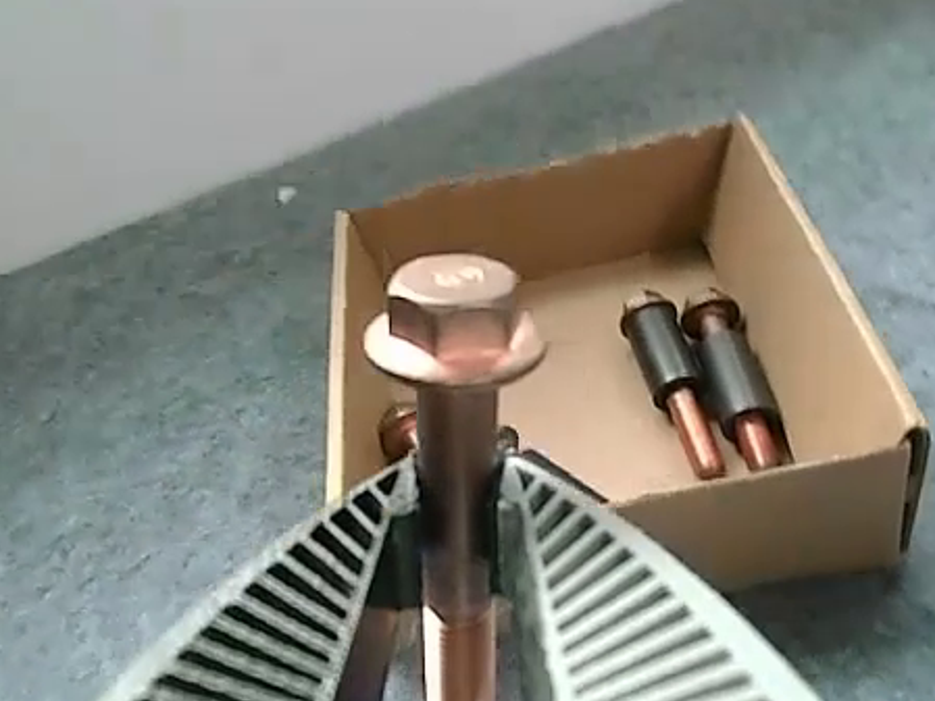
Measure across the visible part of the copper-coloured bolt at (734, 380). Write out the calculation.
Actual size ≈ 1.8 cm
Endpoints: (711, 390), (762, 370)
Size in pixels = √((762 - 711)² + (390 - 370)²) = 55 px
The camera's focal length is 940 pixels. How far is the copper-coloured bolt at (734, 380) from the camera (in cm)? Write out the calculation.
Distance from the camera = focal length × actual size / size in pixels = 940 × 1.8 / 55 = 30.8 cm
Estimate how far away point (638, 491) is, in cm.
29.3
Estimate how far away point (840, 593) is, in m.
0.259
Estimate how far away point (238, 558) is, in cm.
31.1
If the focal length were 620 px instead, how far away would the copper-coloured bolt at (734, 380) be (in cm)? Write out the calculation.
Distance from the camera = focal length × actual size / size in pixels = 620 × 1.8 / 55 = 20.3 cm
